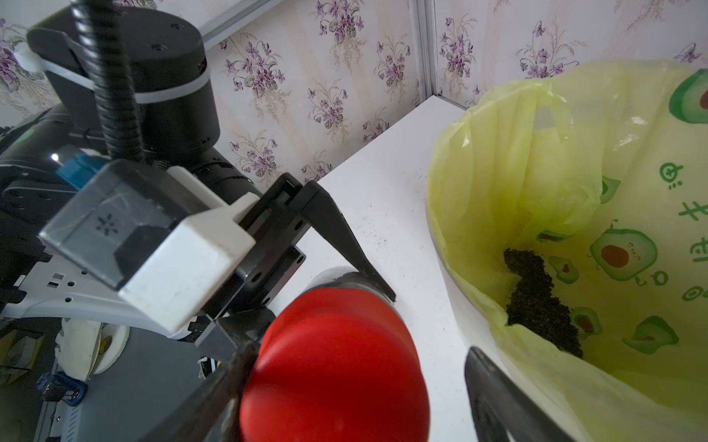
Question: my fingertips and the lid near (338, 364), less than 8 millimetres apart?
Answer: No.

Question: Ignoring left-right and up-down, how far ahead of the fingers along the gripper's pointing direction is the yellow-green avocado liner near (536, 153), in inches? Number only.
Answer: 8.8

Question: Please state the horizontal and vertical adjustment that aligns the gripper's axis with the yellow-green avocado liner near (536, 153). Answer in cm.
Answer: right: 20.3, up: 2.5

